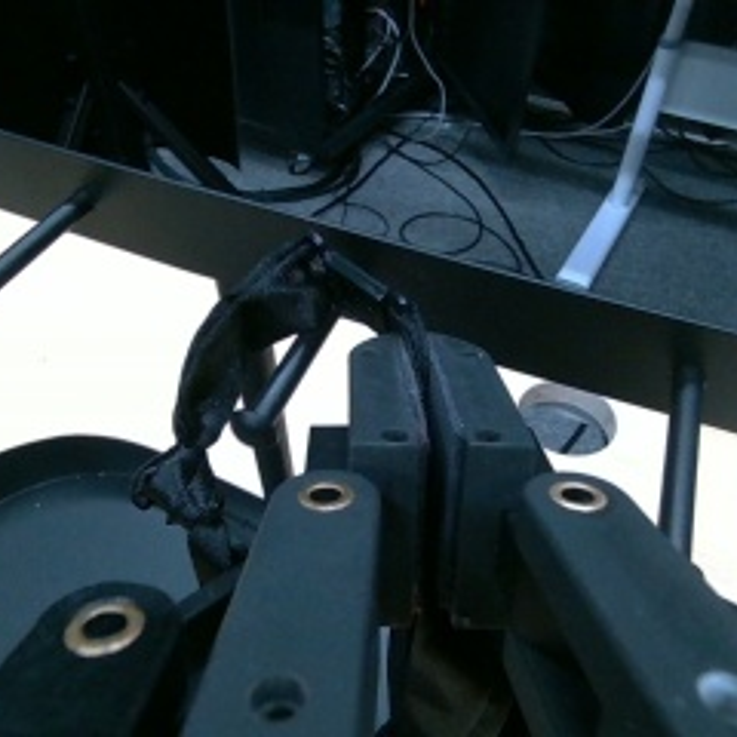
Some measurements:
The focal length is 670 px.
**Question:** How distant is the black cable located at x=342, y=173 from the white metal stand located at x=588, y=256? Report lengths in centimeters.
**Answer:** 65.6

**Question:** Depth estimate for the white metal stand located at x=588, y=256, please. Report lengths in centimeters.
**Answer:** 141.3

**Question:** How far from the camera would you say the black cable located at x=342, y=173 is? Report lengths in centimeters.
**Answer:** 170.5

